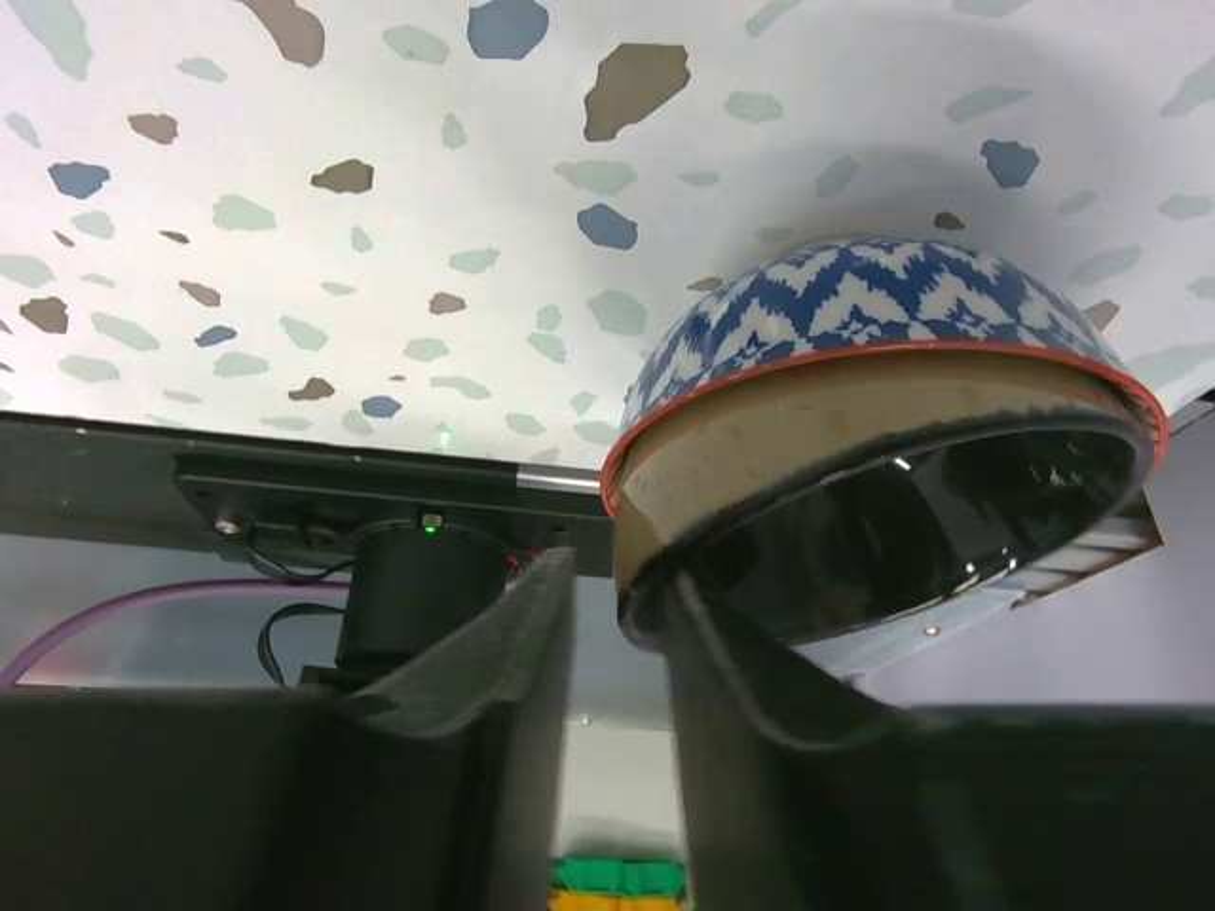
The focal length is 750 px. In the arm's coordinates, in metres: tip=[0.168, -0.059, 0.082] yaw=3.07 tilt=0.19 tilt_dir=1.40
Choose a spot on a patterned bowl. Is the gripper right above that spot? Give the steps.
Patterned bowl: at (766, 441)
Where the gripper would land: (618, 459)
Offset right in the picture ≈ 0.025 m
Offset up in the picture ≈ 0.033 m
Picture right, in the arm's axes = (cos(yaw), sin(yaw)) = (cos(3.07), sin(3.07)) = (-0.997, 0.072)
Picture up, in the arm's axes = (-sin(yaw), cos(yaw)) = (-0.072, -0.997)
Move = offset right × picture right + offset up × picture up = 0.025 × (-0.997, 0.072) + 0.033 × (-0.072, -0.997) = (-0.027, -0.031) m
Target = tip + move = (0.168, -0.059) + (-0.027, -0.031) = (0.141, -0.090) m
Distance to move = √((-0.027)² + (-0.031)²) = 0.041 m
Lined up (within 0.02 m)? 0.041 ≥ 0.02, so no
